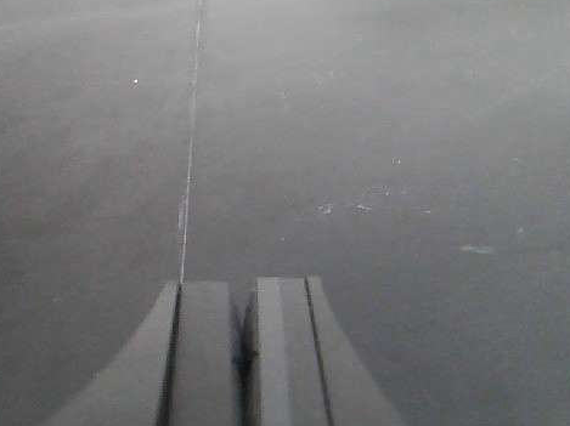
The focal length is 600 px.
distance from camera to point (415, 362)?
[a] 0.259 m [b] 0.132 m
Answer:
[a]
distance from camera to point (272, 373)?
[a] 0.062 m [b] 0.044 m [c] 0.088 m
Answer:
[c]
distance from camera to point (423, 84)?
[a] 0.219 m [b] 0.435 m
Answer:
[b]
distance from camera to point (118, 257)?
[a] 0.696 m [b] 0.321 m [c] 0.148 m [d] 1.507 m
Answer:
[b]
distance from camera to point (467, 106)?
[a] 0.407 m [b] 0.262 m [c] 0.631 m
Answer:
[a]
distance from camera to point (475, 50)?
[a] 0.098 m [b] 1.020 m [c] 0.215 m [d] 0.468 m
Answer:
[d]
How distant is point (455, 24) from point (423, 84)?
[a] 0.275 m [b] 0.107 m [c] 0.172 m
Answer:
[b]
